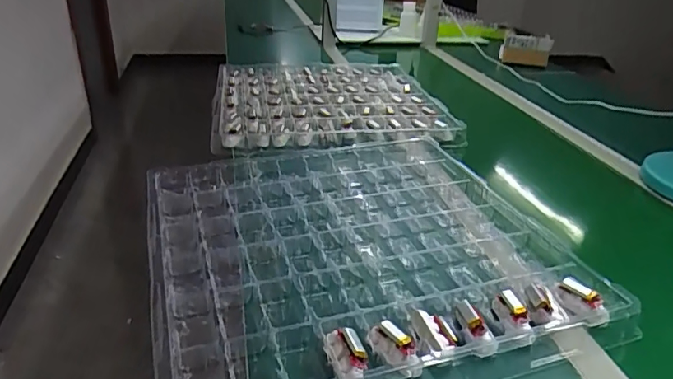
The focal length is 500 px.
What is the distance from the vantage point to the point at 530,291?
54.0 centimetres

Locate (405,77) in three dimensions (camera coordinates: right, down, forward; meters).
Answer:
(0.166, -0.269, 1.210)

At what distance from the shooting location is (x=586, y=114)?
1.093 m

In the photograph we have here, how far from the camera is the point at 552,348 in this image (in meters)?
0.482

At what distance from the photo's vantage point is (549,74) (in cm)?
154.8

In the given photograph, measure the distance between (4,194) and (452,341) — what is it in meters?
1.750

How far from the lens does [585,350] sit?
476 millimetres

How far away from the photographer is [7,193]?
5.642 ft

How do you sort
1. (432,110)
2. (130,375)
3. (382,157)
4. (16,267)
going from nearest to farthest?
(382,157), (432,110), (130,375), (16,267)

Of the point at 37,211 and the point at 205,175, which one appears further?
the point at 37,211

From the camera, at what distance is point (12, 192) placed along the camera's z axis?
1.748 meters

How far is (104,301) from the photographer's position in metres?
1.585

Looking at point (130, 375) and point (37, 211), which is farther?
point (37, 211)

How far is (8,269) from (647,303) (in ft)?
5.959

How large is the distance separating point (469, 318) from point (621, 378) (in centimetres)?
13.8

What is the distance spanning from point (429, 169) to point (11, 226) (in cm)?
155.3

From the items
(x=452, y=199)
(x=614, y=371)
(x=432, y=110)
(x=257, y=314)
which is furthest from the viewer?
(x=432, y=110)

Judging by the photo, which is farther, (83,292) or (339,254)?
(83,292)

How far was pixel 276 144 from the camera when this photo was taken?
0.907 metres

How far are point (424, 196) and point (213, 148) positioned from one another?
1.241ft

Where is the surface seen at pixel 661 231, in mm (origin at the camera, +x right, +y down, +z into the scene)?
(596, 76, 922)

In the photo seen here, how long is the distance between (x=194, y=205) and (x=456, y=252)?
355 millimetres

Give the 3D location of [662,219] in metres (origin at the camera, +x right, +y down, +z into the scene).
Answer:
(0.578, 0.053, 0.890)
